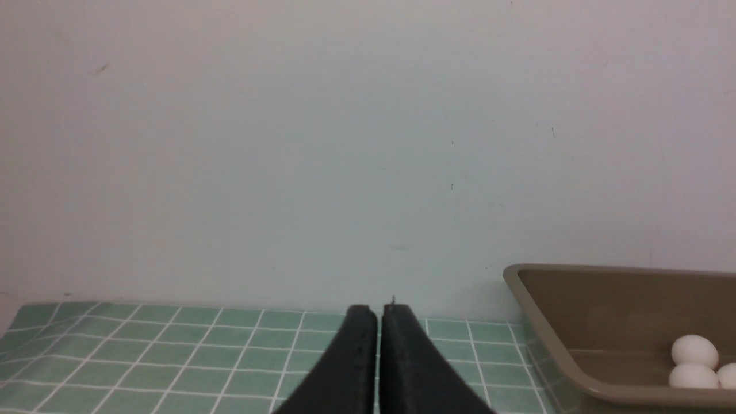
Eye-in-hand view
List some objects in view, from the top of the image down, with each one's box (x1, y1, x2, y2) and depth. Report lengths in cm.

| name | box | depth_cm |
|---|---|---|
| brown plastic bin | [504, 264, 736, 414] | 54.8 |
| white ball | [672, 335, 718, 369] | 49.3 |
| white ball | [669, 363, 719, 389] | 46.2 |

